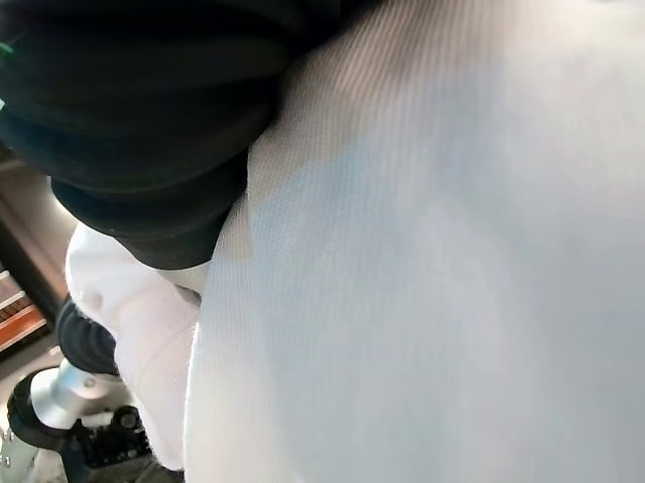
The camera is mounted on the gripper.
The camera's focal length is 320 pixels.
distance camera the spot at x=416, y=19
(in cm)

approx. 7 cm

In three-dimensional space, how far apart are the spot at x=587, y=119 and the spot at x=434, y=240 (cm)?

approx. 4 cm

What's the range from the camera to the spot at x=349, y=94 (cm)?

approx. 8 cm

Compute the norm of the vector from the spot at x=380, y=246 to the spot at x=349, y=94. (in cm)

approx. 4 cm

